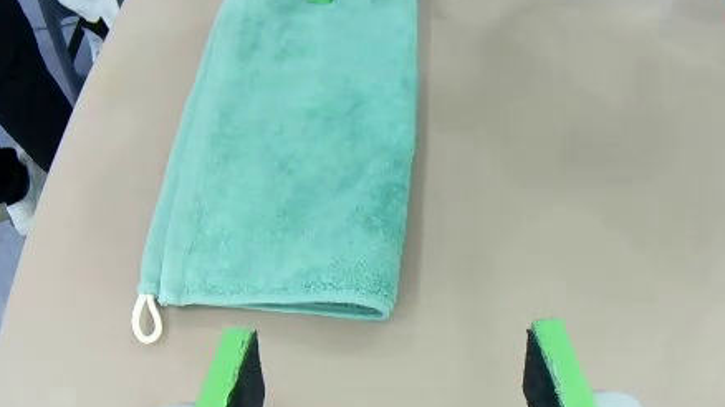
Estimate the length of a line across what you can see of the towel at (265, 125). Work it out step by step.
Physical span ≈ 18.3 cm
Edge pixels: (182, 115), (416, 144)
Span in pixels = √((416 − 182)² + (144 − 115)²) = 236 px
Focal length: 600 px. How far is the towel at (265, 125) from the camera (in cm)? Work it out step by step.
Distance = focal length × physical span / span in pixels = 600 × 18.3 / 236 = 46.5 cm
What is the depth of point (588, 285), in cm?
38.3
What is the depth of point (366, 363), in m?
0.358
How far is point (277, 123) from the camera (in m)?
0.444
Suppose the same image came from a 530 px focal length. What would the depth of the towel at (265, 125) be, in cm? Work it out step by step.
Distance = focal length × physical span / span in pixels = 530 × 18.3 / 236 = 41.1 cm
